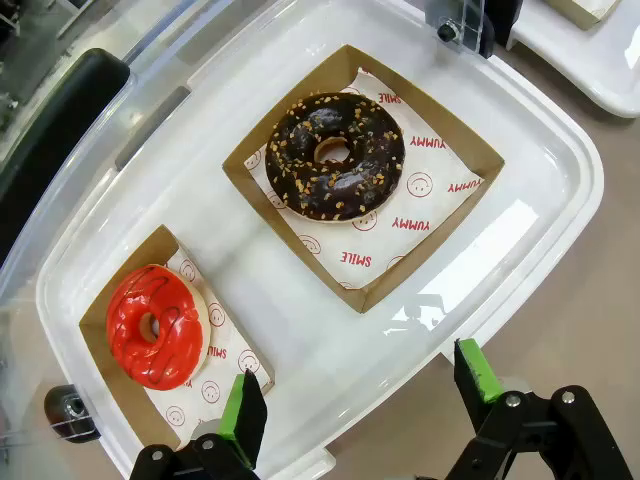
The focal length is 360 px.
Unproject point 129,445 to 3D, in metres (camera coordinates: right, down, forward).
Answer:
(-0.172, 0.182, 0.261)

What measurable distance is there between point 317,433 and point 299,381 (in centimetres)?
3.9

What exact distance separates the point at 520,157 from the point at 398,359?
0.159 metres

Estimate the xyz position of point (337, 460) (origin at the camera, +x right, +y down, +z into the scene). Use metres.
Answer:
(0.013, 0.158, 0.233)

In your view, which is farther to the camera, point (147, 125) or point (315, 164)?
point (147, 125)

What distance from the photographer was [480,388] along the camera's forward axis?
0.312 feet

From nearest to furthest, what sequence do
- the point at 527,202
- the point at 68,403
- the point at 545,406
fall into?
the point at 545,406, the point at 527,202, the point at 68,403

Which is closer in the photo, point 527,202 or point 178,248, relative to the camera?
point 527,202

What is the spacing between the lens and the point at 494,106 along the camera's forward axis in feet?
0.734

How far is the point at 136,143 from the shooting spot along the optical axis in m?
0.291

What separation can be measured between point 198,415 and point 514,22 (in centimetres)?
39.5

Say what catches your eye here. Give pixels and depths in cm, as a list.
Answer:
- red-glazed donut (153, 324): 25.3 cm

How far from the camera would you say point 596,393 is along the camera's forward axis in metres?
0.195

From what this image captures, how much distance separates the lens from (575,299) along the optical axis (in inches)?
8.26

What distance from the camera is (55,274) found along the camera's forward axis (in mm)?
307

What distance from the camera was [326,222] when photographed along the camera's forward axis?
0.248 m

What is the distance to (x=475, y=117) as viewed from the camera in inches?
8.99

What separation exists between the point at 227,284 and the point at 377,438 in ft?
0.516
